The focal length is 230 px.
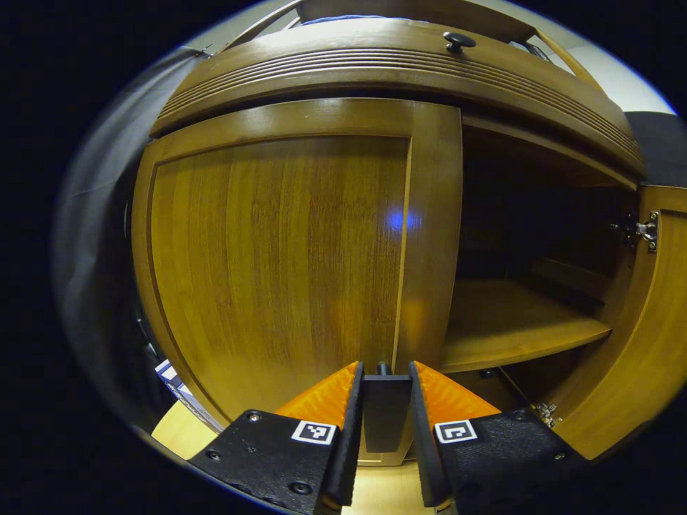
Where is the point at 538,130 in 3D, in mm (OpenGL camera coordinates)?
(133, 109, -95)

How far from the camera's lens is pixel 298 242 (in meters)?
0.136

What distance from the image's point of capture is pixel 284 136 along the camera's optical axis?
0.390 ft

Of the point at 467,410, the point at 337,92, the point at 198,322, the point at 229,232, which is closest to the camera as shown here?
the point at 467,410

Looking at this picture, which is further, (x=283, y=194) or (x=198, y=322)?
(x=198, y=322)

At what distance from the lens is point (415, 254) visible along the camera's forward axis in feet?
0.418

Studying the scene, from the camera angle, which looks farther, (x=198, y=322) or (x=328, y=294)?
(x=198, y=322)

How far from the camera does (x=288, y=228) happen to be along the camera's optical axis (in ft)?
0.443

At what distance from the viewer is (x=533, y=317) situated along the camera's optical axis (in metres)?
0.201

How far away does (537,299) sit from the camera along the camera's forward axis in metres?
0.253

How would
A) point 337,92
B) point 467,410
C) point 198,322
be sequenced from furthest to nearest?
1. point 198,322
2. point 337,92
3. point 467,410

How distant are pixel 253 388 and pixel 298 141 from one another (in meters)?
0.232

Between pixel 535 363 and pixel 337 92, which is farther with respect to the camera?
pixel 535 363

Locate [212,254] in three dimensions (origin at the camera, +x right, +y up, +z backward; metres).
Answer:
(-0.097, 0.002, -0.148)

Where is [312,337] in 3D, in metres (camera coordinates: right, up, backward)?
(-0.023, -0.063, -0.150)

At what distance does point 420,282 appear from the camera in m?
0.131

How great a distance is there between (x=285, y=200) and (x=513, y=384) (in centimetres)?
53.7

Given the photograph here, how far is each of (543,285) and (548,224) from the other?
123 mm

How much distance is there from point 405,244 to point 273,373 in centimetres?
15.6

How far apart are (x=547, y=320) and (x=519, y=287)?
0.148 meters

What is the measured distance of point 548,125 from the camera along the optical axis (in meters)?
0.086

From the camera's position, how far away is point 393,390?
4.41 inches

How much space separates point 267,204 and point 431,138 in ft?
0.351
